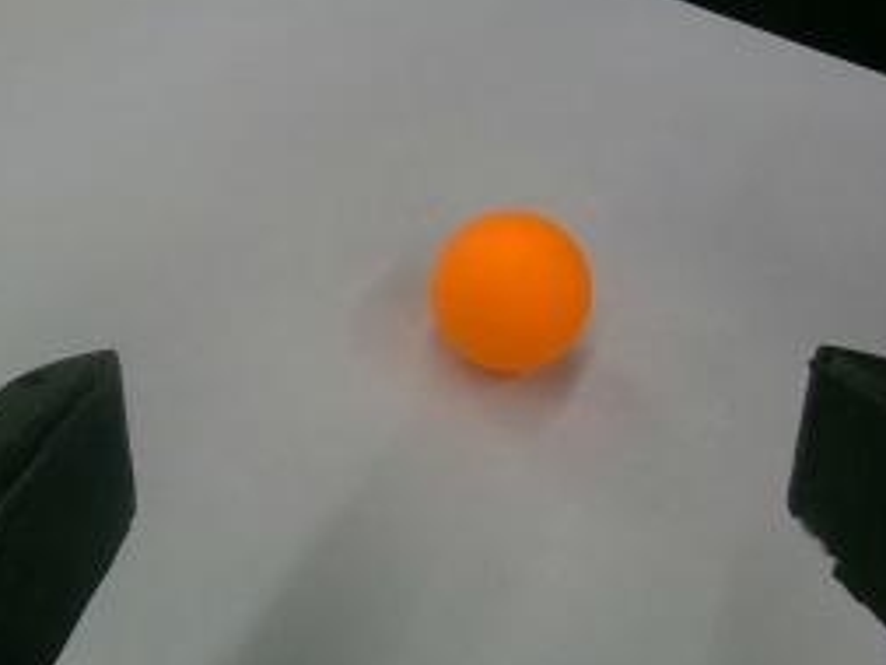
### Is the small orange ball at pixel (509, 292) small enough across to fit a 1 in opening?
No.

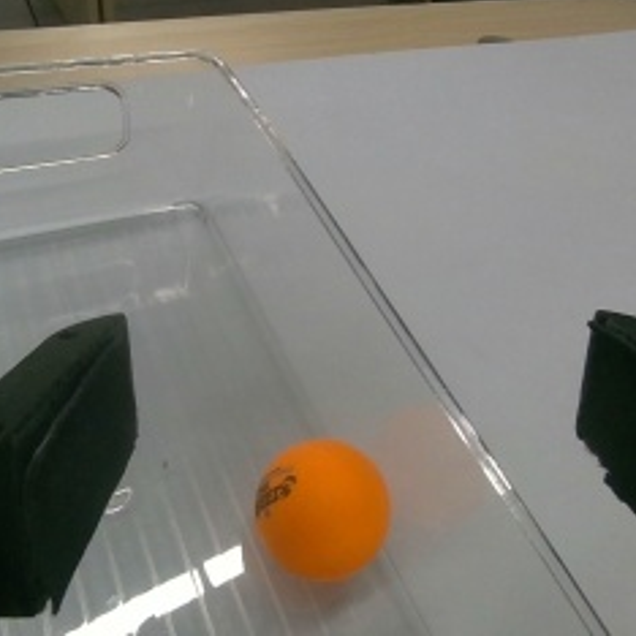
### Is the ball at pixel (322, 509) small enough across to fit a 4 in opening?
Yes.

